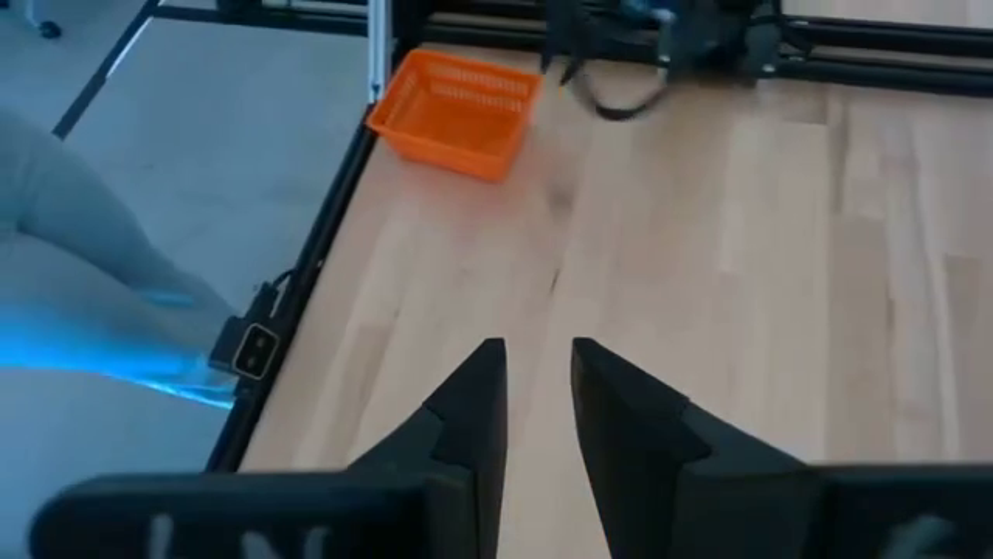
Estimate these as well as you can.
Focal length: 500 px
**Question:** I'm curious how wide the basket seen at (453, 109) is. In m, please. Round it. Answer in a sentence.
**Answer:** The breadth of the basket seen at (453, 109) is about 0.15 meters.

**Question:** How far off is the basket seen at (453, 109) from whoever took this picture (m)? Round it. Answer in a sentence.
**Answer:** The basket seen at (453, 109) appears at a camera distance of 0.57 meters.

